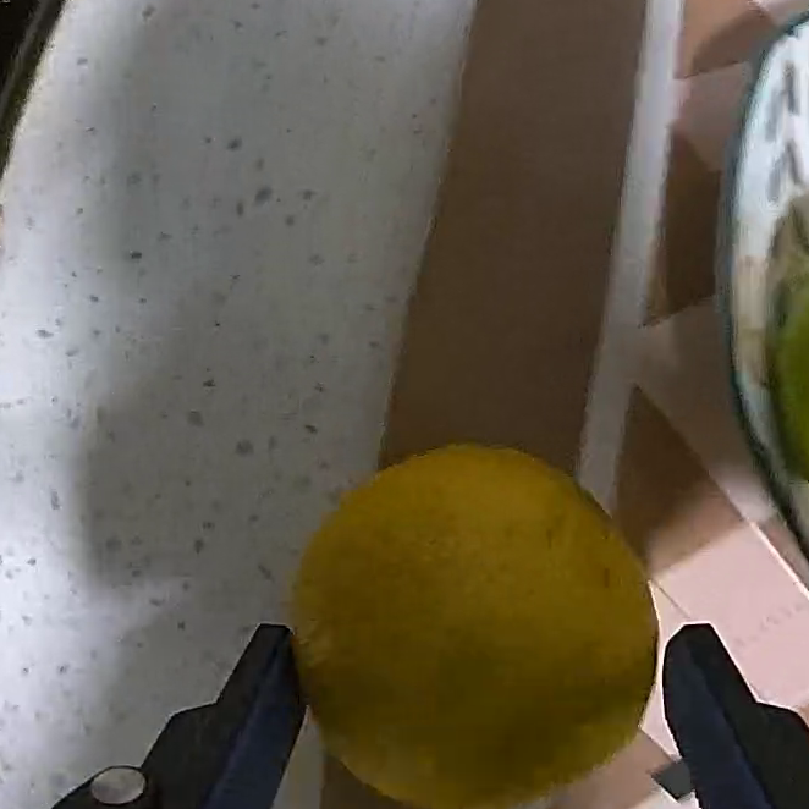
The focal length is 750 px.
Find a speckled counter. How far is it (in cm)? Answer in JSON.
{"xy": [257, 125], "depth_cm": 13.1}
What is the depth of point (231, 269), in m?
0.13
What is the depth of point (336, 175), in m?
0.14
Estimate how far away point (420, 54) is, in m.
0.14
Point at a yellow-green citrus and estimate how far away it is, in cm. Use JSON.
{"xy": [477, 626], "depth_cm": 9.5}
